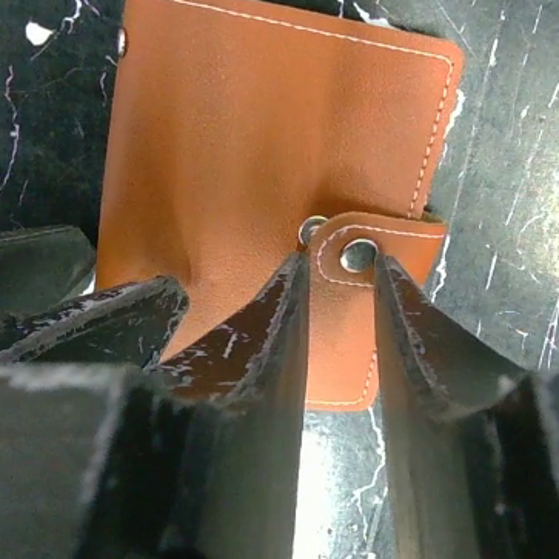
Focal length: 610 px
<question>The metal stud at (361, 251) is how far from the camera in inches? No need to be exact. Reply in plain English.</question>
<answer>From the viewpoint of this photo, the metal stud at (361, 251) is 6 in away.</answer>
